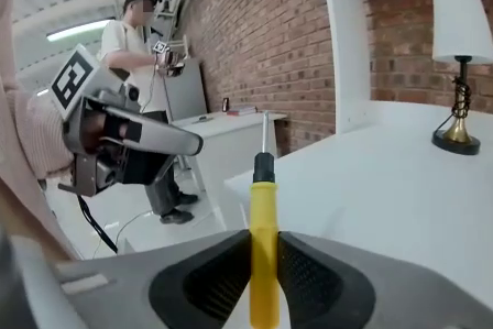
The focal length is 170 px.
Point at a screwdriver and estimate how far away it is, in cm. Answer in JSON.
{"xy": [264, 304], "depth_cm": 8.6}
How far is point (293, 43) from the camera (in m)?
0.841
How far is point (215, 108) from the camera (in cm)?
217.2
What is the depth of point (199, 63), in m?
2.193
